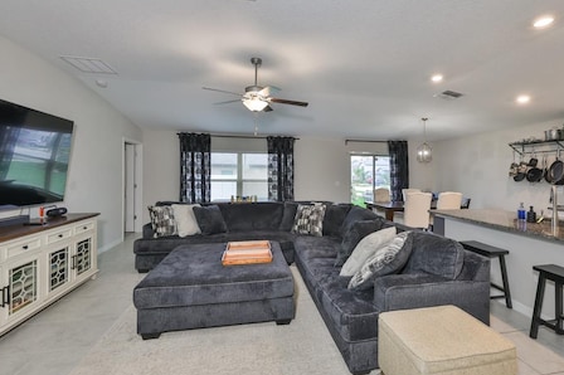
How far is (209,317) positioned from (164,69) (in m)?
2.88

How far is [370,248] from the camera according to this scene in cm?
261

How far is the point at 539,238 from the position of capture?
2.48 meters

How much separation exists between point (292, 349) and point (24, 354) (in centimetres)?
197

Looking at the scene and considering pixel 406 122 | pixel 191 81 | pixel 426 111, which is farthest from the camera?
pixel 406 122

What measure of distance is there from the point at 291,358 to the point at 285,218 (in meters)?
2.86

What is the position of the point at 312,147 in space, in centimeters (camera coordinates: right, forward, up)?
(87, 792, 110)

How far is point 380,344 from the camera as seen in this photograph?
193 centimetres

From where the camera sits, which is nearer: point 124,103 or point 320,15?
point 320,15

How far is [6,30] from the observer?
2.96m

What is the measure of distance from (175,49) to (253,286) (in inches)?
96.9

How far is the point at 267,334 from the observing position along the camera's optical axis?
8.86 feet

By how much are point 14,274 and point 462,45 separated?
441cm

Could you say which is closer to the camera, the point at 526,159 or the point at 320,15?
the point at 320,15

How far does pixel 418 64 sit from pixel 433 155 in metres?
5.87

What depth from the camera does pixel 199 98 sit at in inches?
200

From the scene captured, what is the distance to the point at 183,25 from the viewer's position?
102 inches

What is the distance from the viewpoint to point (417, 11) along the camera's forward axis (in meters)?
2.13

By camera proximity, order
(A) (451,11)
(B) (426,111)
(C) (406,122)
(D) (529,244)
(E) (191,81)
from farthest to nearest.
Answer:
(C) (406,122)
(B) (426,111)
(E) (191,81)
(D) (529,244)
(A) (451,11)

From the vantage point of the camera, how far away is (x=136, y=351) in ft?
8.36

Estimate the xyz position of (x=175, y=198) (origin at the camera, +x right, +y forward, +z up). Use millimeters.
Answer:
(-2436, 7520, -187)

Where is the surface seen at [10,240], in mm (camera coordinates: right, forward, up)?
(-2136, 2727, -396)

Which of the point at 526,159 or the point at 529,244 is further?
the point at 526,159
